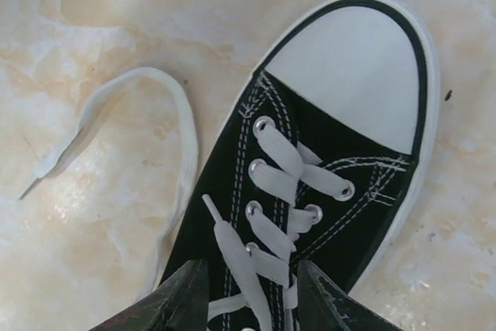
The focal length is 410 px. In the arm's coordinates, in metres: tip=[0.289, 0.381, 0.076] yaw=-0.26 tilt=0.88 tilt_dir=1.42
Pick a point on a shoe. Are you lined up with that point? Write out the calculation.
Shoe: at (308, 184)
Where the gripper would land if it went straight down: (252, 266)
Gap right in the image: about 0.022 m
Gap up in the image: about 0.032 m
Image right, in the arm's axes = (cos(yaw), sin(yaw)) = (cos(-0.26), sin(-0.26)) = (0.966, -0.257)
Image up, in the arm's axes = (-sin(yaw), cos(yaw)) = (0.257, 0.966)
Move = gap right * image right + gap up * image up = 0.022 * (0.966, -0.257) + 0.032 * (0.257, 0.966) = (0.029, 0.025) m
New position = tip + move = (0.289, 0.381) + (0.029, 0.025) = (0.318, 0.406) m
Distance to move = sqrt(0.029^2 + 0.025^2) = 0.038 m
Lined up (within 0.02 m)? 0.038 >= 0.02, so no
